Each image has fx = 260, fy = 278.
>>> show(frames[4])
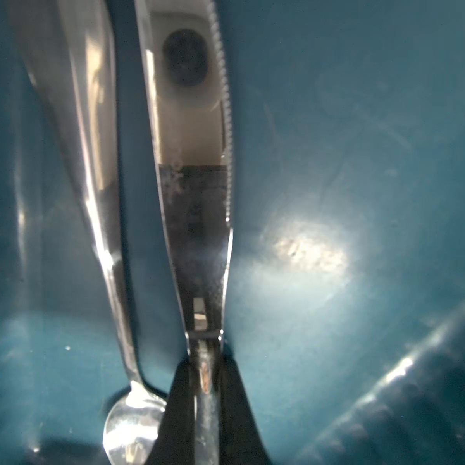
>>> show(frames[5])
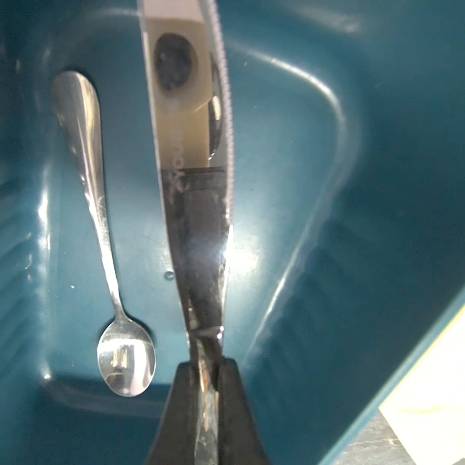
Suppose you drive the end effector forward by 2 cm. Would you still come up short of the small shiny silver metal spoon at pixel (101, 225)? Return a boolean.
True
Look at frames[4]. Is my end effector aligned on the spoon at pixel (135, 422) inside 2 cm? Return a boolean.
False
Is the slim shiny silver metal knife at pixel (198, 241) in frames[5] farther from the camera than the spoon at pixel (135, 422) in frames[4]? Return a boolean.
False
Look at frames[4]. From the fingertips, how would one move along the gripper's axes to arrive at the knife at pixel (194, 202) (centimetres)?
0.1 cm left, 6.5 cm up and 0.3 cm back.
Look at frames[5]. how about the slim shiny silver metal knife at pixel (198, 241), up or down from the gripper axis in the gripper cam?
Up.
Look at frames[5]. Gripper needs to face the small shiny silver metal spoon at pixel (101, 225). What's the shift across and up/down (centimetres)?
4.7 cm left and 3.1 cm up.
